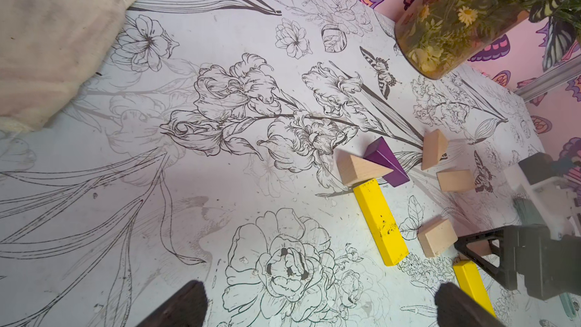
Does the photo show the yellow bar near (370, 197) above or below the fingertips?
above
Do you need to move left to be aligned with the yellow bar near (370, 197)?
no
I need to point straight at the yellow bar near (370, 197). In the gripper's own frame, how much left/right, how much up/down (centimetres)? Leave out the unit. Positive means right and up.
(5.6, -7.4)
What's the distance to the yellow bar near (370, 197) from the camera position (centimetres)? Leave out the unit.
27.9
